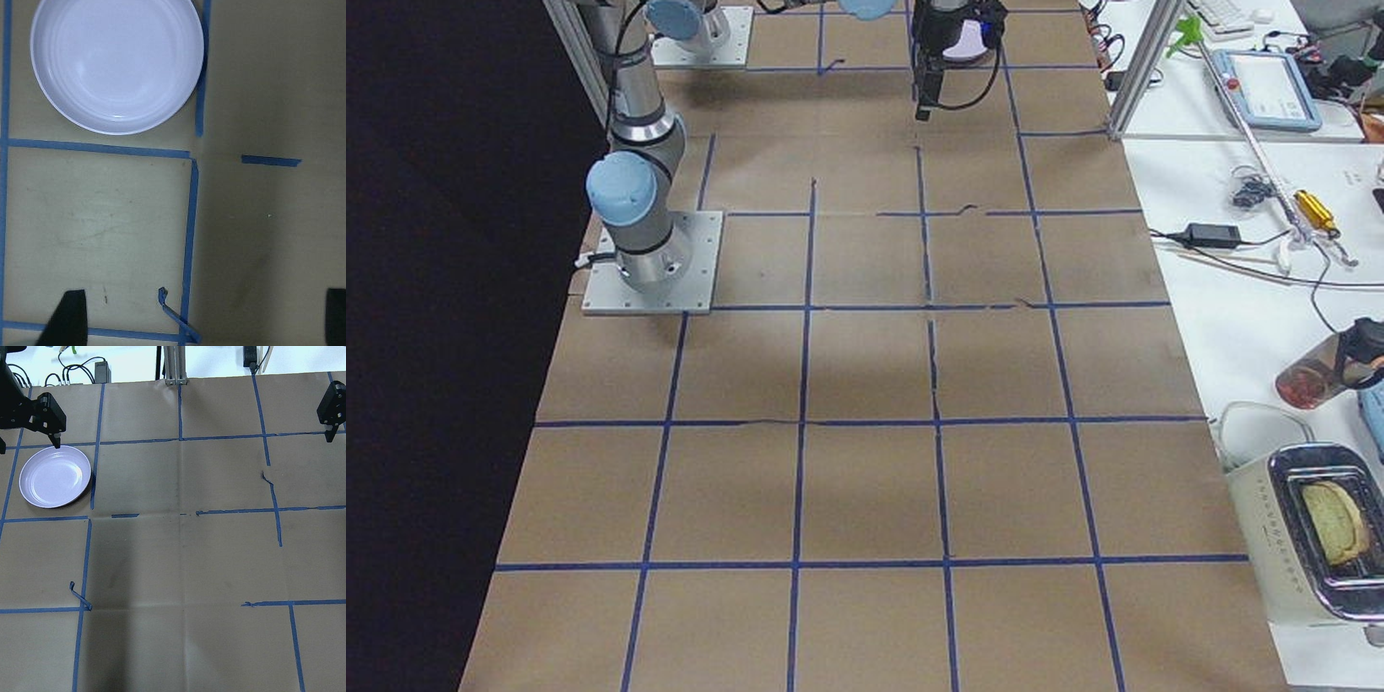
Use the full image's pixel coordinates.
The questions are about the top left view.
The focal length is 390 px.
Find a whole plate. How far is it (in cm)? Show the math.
Location: (117, 44)
Opposite edges: (30, 46), (203, 46)
Apparent span = 203 - 30 = 173 px
Real span ≈ 20.2 cm
Distance = focal length × real span / apparent span = 390 × 20.2 / 173 = 45.5 cm
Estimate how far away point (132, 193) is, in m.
0.491
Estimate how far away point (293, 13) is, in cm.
46.5
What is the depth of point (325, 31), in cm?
46.7
